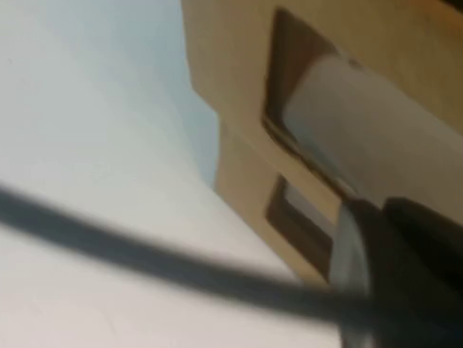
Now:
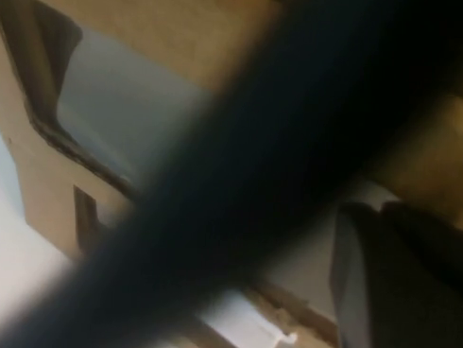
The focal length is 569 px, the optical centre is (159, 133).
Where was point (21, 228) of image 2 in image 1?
[211, 200]
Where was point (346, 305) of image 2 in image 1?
on the gripper
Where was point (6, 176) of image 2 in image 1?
[199, 150]
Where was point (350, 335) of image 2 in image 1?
on the gripper
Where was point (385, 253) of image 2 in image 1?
on the gripper
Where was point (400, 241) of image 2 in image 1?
on the gripper
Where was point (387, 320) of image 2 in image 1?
on the gripper
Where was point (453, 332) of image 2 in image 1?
on the gripper
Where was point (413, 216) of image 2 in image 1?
on the gripper
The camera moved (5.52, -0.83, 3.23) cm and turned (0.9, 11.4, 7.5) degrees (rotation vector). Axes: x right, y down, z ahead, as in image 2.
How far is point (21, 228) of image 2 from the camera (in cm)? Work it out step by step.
Match in image 1: (211, 200)
Lens distortion: small
Corrected for the turn = (211, 200) rotated by (-0.9, -11.4, -7.5) degrees = (107, 209)
Disparity in x = 107 - 21 = 86 px
Pixels from centre = 107 - 159 = -52 px
Depth = (focal length * move right - pixels from centre * move ahead) / disparity = (569 * 5.52 - (-52) * 3.23) / 86 = (3140.88 - (-167.96)) / 86 = 3308.84 / 86 = 38.5 cm
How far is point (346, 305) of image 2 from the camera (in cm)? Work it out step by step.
Match in image 1: it moves with the camera, so can't triangulate
Estimated depth ~ 10.9 cm
